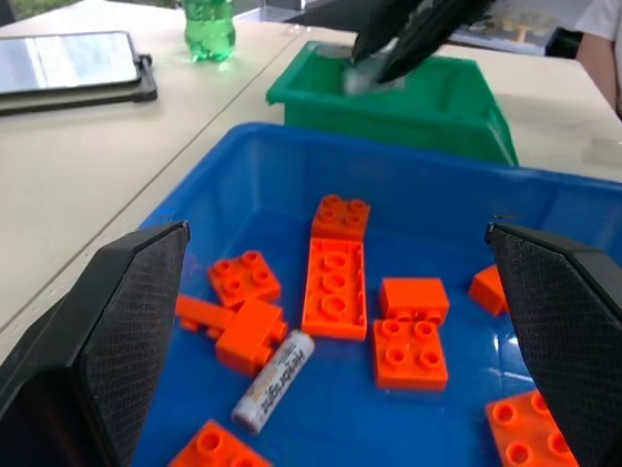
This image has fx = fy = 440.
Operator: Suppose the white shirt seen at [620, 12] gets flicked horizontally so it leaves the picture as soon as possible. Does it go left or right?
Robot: Right.
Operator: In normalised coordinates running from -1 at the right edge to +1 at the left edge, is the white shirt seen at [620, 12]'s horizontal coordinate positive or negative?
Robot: Negative.
